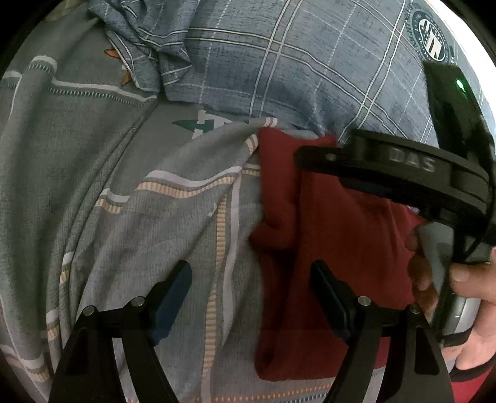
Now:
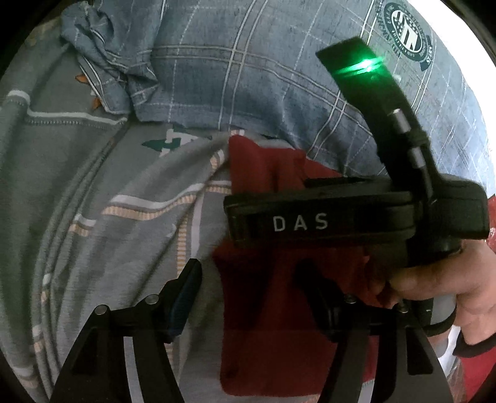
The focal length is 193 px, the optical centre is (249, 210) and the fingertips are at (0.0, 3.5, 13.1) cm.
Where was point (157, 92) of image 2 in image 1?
[188, 73]
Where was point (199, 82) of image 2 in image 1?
[233, 67]
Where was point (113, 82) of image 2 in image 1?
[144, 59]
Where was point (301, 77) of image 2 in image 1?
[333, 73]
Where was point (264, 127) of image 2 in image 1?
[295, 117]
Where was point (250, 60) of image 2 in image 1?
[287, 51]
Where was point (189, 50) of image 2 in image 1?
[226, 34]
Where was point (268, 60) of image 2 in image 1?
[304, 54]
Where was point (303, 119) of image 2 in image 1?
[332, 114]
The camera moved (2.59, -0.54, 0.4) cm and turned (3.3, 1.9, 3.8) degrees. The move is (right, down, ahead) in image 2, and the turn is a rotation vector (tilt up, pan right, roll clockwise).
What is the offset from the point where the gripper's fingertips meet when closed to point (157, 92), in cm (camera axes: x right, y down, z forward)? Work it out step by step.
Same point in image 1: (188, 73)
Lens distortion: too large to triangulate
Estimated depth: about 20.4 cm
Right of the camera: about -12.6 cm
Down from the camera: about -16.1 cm
From the fingertips = (right, down, depth) - fingertips = (-12.6, -16.1, 20.4) - (0.0, 3.5, 13.1) = (-12.6, -19.6, 7.3) cm
Between the fingers? no
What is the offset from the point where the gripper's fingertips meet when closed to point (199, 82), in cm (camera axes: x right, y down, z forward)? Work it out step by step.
Same point in image 1: (233, 67)
Lens distortion: too large to triangulate
Estimated depth: about 20.1 cm
Right of the camera: about -6.4 cm
Down from the camera: about -16.4 cm
From the fingertips = (right, down, depth) - fingertips = (-6.4, -16.4, 20.1) - (0.0, 3.5, 13.1) = (-6.4, -19.9, 7.0) cm
Between the fingers? no
